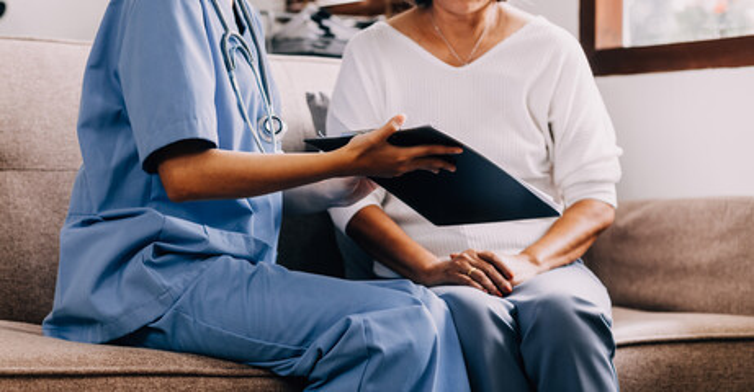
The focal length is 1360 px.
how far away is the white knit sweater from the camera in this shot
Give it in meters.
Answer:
2.26 m
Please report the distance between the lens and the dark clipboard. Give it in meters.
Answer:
1.90 m
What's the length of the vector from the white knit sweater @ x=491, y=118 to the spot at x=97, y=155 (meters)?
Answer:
0.71 m
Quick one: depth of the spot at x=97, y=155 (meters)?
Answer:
1.84 m
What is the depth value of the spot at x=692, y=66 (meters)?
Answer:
2.68 m
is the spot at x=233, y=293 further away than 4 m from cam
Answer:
Nope
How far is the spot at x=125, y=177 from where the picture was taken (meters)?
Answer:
1.85 m
